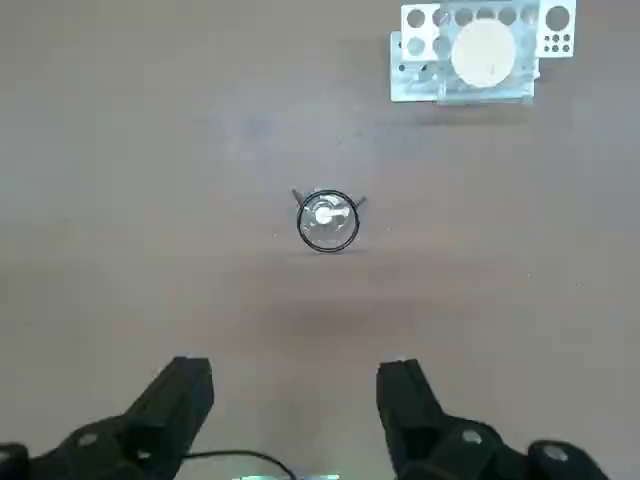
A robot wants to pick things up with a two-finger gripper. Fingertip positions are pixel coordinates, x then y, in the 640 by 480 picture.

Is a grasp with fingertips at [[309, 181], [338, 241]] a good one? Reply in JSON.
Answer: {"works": false, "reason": "finger_hits_object"}

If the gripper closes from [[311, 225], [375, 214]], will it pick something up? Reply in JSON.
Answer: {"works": false, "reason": "finger_hits_object"}

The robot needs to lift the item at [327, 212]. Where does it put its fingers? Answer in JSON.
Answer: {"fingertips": [[294, 224], [360, 215]]}

